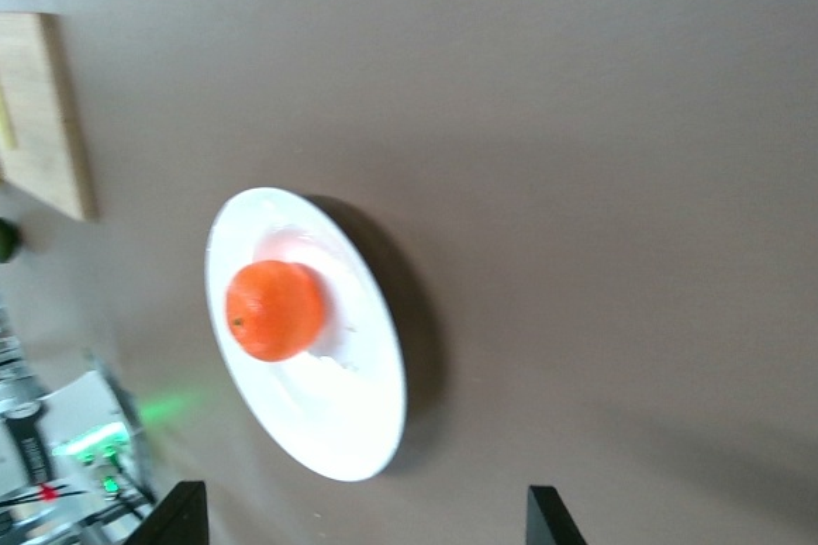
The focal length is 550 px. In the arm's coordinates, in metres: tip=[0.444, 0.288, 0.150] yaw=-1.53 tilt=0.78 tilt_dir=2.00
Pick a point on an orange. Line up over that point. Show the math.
Orange: at (273, 297)
Going straight down, the gripper lands at: (589, 332)
Offset right in the picture ≈ -0.195 m
Offset up in the picture ≈ -0.016 m, after correcting for the viewing angle (in raw pixels, the point is above the landing spot)
Picture right, in the arm's axes = (cos(yaw), sin(yaw)) = (cos(-1.53), sin(-1.53)) = (0.041, -0.999)
Picture up, in the arm's axes = (-sin(yaw), cos(yaw)) = (0.999, 0.041)
Move = offset right * picture right + offset up * picture up = -0.195 * (0.041, -0.999) + (-0.016) * (0.999, 0.041) = (-0.024, 0.194) m
Goal = tip + move = (0.444, 0.288) + (-0.024, 0.194) = (0.420, 0.482) m
Distance to move = sqrt((-0.024)^2 + 0.194^2) = 0.195 m
Lined up before moving (within 0.02 m)? 0.195 >= 0.02, so no
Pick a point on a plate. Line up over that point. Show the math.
Plate: at (330, 403)
Going straight down, the gripper lands at: (589, 332)
Offset right in the picture ≈ -0.195 m
Offset up in the picture ≈ -0.117 m
Picture right, in the arm's axes = (cos(yaw), sin(yaw)) = (cos(-1.53), sin(-1.53)) = (0.041, -0.999)
Picture up, in the arm's axes = (-sin(yaw), cos(yaw)) = (0.999, 0.041)
Move = offset right * picture right + offset up * picture up = -0.195 * (0.041, -0.999) + (-0.117) * (0.999, 0.041) = (-0.125, 0.190) m
Goal = tip + move = (0.444, 0.288) + (-0.125, 0.190) = (0.319, 0.478) m
Distance to move = sqrt((-0.125)^2 + 0.190^2) = 0.227 m
Lined up before moving (within 0.02 m)? 0.227 >= 0.02, so no
